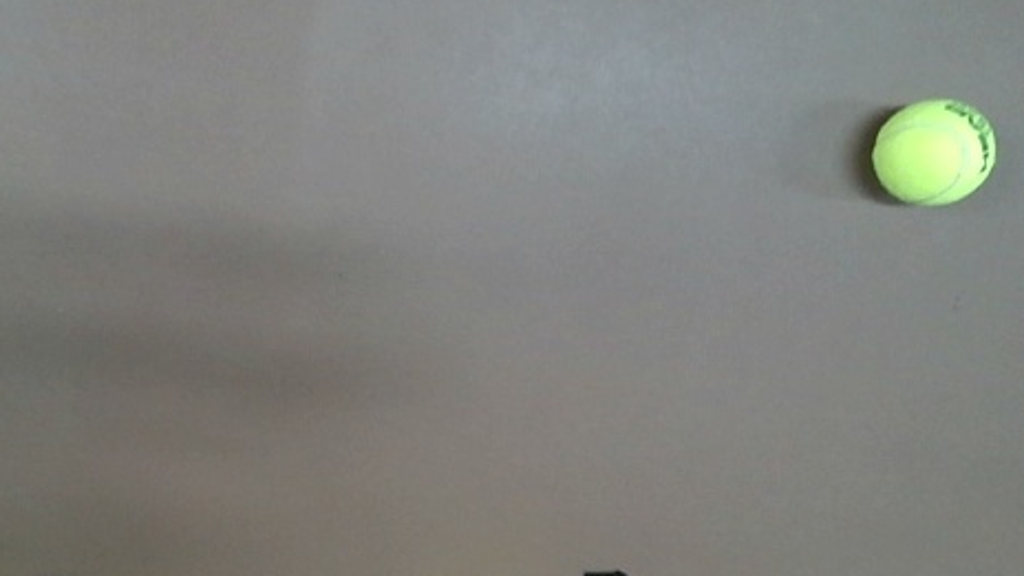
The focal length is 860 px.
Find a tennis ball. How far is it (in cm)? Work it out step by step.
Location: (936, 151)
Edge pixels: (933, 100), (933, 204)
Size in the image = 204 - 100 = 104 px
True size ~ 6.5 cm
Depth = focal length * true size / size in the image = 860 * 6.5 / 104 = 53.8 cm
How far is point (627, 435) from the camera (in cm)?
62.0
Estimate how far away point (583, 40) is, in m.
0.576
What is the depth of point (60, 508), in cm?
65.1
